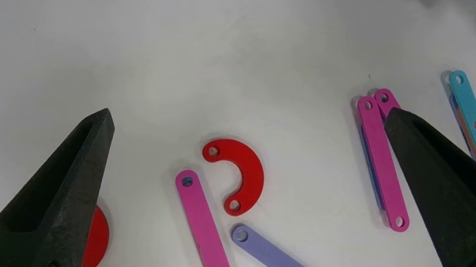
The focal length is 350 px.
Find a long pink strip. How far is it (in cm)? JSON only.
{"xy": [367, 107], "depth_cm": 33.8}
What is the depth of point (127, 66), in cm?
31.2
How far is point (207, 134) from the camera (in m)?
0.315
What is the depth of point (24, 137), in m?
0.289
